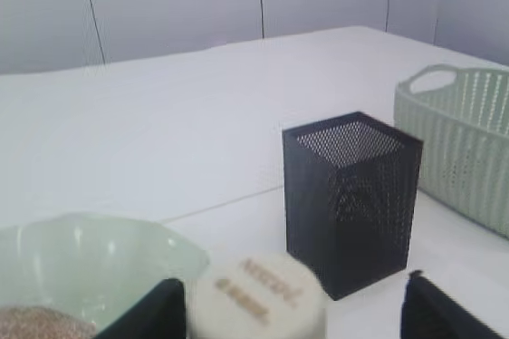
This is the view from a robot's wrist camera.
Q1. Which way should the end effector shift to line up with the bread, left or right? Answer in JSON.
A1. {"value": "left"}

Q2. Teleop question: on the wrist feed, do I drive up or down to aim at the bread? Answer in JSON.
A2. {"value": "down"}

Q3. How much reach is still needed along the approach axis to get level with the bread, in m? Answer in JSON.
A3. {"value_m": 0.081}

